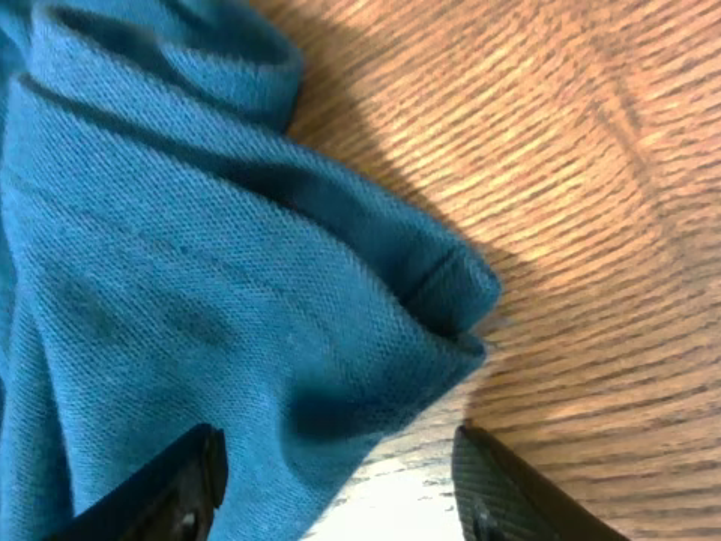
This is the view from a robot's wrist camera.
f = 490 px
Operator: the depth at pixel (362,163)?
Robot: 101 mm.
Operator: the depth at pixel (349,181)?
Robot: 92 mm.
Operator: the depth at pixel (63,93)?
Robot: 88 mm.
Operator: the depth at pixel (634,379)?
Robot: 86 mm.
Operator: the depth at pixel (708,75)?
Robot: 77 mm.
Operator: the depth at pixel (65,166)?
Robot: 89 mm.
